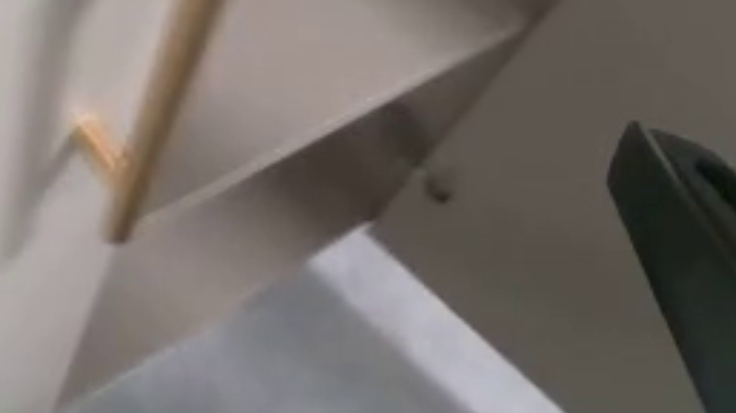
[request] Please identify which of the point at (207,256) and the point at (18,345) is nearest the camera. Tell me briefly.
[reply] I'd say the point at (18,345).
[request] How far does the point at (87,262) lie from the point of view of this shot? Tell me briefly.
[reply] Roughly 41.3 centimeters from the viewpoint.
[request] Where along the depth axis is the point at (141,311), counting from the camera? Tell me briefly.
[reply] 76.1 centimeters, roughly.
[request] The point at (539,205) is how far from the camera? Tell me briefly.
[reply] 75.6 centimeters or so.
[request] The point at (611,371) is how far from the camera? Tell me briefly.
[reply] I'd estimate 81.5 centimeters.
